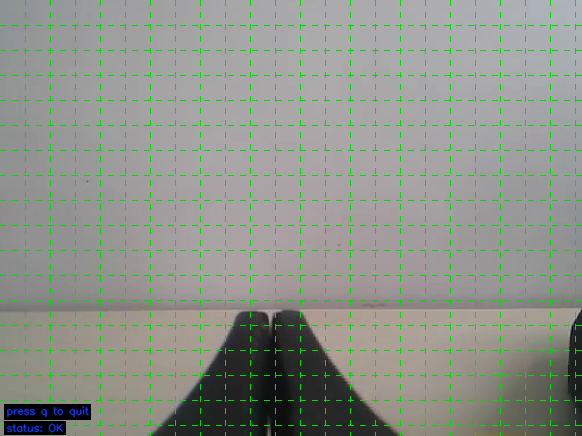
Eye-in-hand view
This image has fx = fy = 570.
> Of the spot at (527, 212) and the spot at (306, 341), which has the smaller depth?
the spot at (306, 341)
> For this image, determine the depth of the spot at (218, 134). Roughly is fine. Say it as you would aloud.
sixty-five centimetres
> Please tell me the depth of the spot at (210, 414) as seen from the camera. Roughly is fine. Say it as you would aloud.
eight centimetres
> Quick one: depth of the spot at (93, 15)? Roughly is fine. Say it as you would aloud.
sixty-one centimetres
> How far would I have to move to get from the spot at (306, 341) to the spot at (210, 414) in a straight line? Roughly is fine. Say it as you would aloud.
three centimetres
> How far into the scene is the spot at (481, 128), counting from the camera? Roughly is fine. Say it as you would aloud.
sixty-seven centimetres
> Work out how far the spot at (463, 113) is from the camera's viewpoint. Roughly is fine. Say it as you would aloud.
sixty-six centimetres
